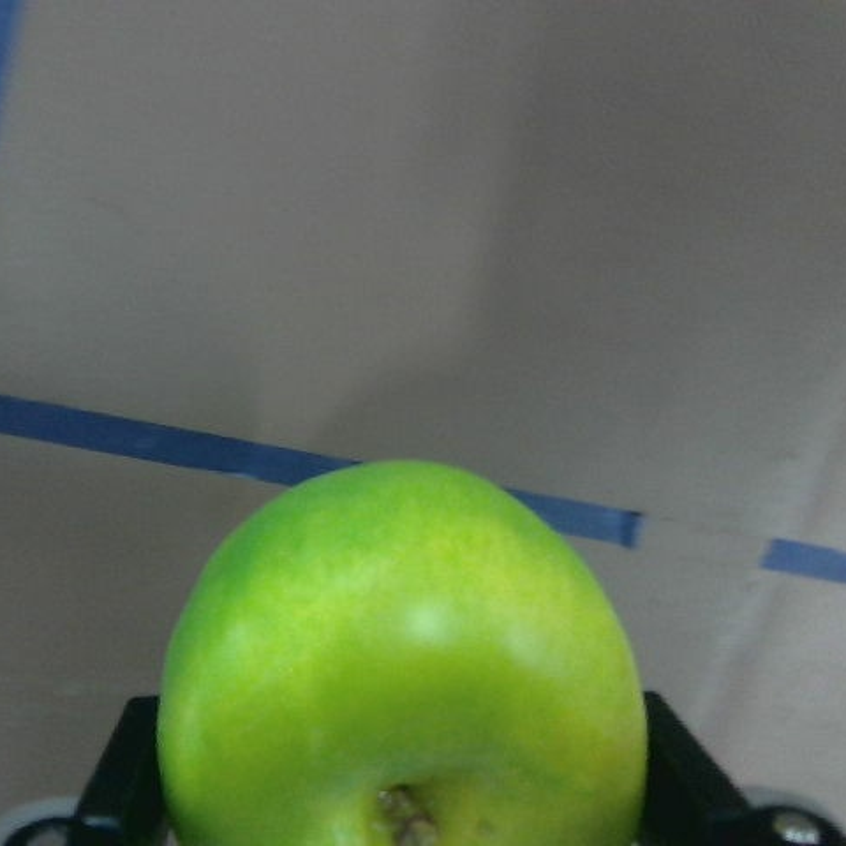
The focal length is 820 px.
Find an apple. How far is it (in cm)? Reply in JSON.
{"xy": [400, 668], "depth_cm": 12.3}
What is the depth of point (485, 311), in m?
0.212
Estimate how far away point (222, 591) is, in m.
0.136
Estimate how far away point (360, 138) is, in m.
0.199
